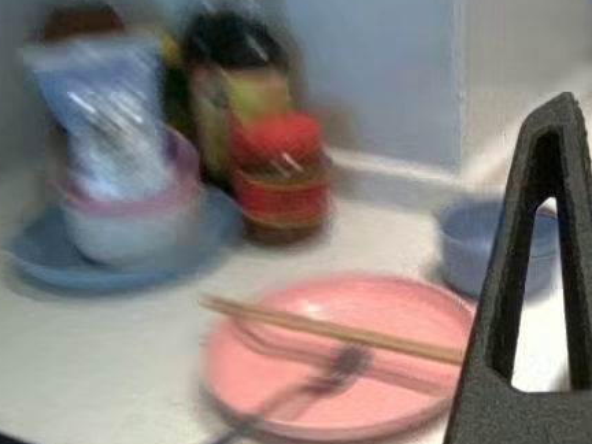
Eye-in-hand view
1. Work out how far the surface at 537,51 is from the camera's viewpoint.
101.1 centimeters
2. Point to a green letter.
Not in this picture
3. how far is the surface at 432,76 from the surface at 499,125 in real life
12.5 centimeters
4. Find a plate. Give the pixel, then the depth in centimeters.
369,306, 72.9 centimeters
